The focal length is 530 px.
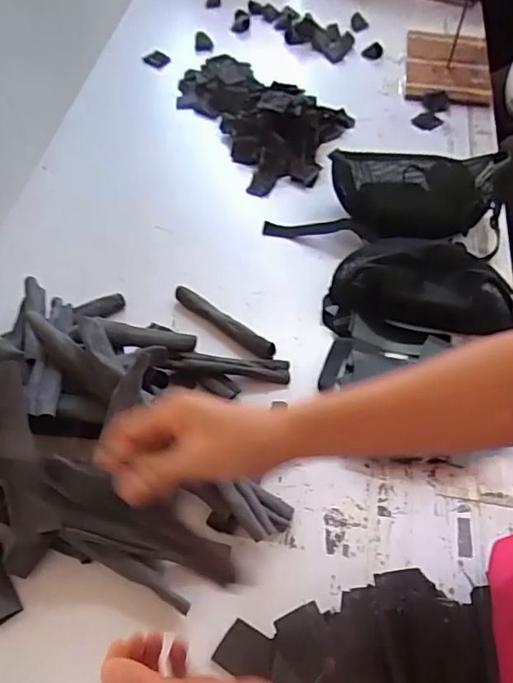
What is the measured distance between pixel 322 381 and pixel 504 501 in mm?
284

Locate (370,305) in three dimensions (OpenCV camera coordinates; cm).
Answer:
(17.5, -4.7, 84.0)

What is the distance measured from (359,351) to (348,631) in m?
0.415

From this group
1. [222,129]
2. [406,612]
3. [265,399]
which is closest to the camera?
[406,612]

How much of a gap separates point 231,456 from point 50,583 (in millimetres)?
349

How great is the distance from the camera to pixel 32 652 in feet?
1.710

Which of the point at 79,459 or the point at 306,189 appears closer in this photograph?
the point at 79,459

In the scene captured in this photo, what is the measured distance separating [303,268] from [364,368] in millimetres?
265

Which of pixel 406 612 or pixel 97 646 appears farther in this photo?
pixel 97 646

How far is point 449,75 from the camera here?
131.7 centimetres

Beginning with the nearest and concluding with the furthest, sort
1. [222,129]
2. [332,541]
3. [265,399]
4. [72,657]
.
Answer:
1. [72,657]
2. [332,541]
3. [265,399]
4. [222,129]

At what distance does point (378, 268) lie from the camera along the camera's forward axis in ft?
2.730

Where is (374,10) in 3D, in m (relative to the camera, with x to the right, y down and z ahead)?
(0.294, -0.806, 1.512)

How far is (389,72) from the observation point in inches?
55.51

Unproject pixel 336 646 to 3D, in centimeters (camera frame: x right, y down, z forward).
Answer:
(7.9, 29.9, 47.1)

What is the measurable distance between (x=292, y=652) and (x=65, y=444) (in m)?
0.328

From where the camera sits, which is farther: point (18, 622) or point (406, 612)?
point (18, 622)

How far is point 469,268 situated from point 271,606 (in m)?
0.553

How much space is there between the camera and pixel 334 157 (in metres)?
0.959

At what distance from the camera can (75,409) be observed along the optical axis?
1.974 ft

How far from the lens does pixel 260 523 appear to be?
58.2 cm

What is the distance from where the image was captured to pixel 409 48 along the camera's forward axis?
135.1 centimetres

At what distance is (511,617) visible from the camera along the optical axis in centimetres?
37.1
